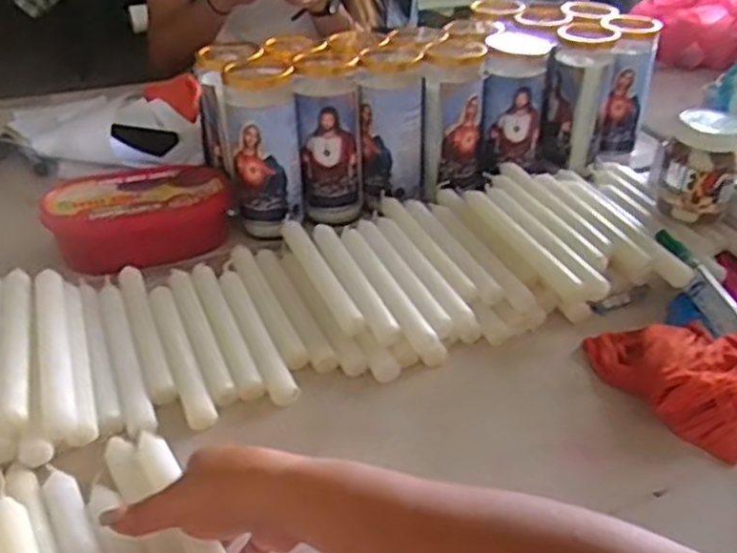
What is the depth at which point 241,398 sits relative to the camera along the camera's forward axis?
59.9cm

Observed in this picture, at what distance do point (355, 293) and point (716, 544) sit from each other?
362mm

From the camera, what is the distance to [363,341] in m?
0.641

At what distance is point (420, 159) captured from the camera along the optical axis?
34.20 inches

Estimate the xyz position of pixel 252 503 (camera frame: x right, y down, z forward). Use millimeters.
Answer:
(-62, 122, 392)

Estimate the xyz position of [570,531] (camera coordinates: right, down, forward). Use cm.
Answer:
(9.3, 11.7, 32.7)

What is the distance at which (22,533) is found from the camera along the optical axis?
1.552ft

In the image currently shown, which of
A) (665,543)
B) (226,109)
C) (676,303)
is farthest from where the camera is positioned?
(226,109)

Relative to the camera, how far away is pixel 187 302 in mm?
706

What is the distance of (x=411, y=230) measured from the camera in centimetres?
78.4

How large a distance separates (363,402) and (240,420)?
0.102 m

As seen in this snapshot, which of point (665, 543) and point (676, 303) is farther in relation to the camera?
point (676, 303)

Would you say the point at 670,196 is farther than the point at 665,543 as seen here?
Yes

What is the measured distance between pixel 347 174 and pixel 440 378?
1.017 feet

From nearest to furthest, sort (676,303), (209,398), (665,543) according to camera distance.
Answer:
(665,543) → (209,398) → (676,303)

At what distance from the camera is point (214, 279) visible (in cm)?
74.2

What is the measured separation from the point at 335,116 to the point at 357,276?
0.205 metres

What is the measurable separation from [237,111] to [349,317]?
0.277 meters

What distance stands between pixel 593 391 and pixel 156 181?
53.8 cm

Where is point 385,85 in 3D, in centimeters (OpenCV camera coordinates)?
(2.0, -21.3, 82.2)

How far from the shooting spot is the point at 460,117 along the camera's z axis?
0.848 meters

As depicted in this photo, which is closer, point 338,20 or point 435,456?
point 435,456

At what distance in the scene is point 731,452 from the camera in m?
0.558
